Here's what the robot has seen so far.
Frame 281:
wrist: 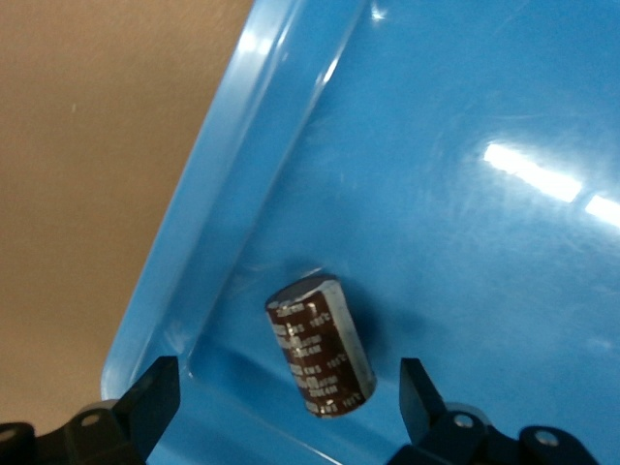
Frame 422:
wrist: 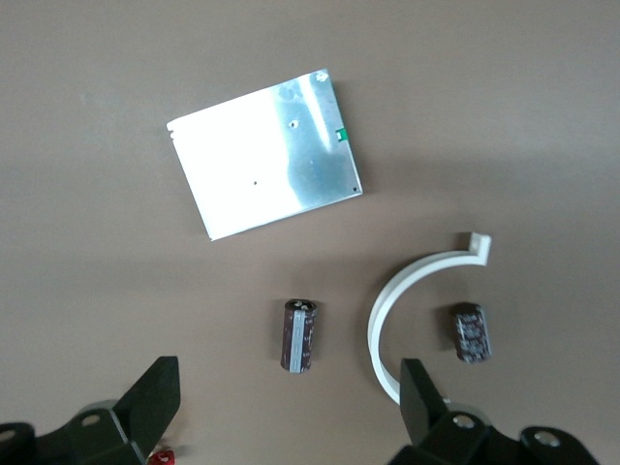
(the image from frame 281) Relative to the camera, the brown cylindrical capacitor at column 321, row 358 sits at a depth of 13.0 cm.
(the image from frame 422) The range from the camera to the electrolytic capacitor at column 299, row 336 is 33.6 cm.
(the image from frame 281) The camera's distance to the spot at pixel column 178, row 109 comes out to 15.1 cm.
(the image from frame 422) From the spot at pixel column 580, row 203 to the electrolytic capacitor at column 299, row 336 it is 27.8 cm.
